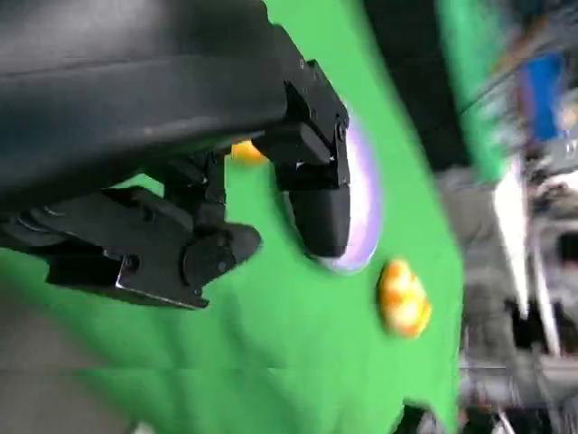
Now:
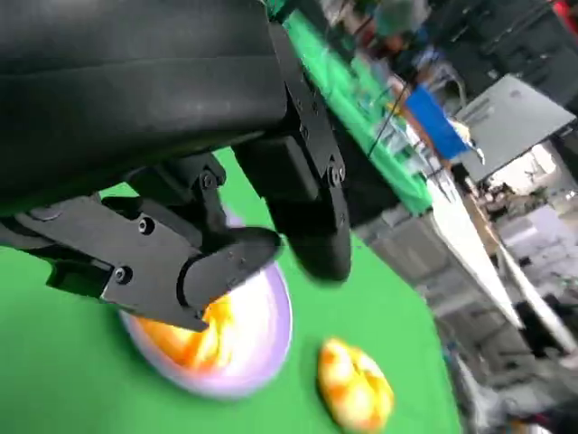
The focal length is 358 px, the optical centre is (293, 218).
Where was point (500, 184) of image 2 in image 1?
[558, 182]
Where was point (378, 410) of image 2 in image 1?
[419, 323]
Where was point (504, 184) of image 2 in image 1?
[561, 184]
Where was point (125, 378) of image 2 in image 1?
[272, 228]
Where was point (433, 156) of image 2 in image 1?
[518, 134]
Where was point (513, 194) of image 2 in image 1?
[567, 196]
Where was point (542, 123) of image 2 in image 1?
out of view
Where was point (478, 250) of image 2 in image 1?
[517, 236]
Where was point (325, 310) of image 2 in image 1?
[394, 235]
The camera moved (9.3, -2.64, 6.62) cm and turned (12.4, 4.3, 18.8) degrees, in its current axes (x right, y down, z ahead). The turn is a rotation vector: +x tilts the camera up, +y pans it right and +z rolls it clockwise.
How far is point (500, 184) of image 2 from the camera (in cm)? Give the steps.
Same point in image 1: (558, 182)
Lens distortion: small
Without the rotation = (558, 182) rotated by (-12.4, -4.3, -18.8) degrees = (502, 184)
Disparity in x = 502 - 500 = 2 px, too small to triangulate
Depth ~ 478.0 cm
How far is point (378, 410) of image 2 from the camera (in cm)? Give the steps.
Same point in image 1: (419, 323)
Lens distortion: small
Without the rotation = (419, 323) rotated by (-12.4, -4.3, -18.8) degrees = (439, 362)
Disparity in x = 439 - 378 = 61 px
Pixels from centre = 439 - 293 = 146 px
Depth = (focal length * move right - pixels from centre * move ahead) / disparity = (358 * 9.3 - 146 * 6.62) / 61 = (3329.4 - 966.52) / 61 = 2362.88 / 61 = 38.7 cm
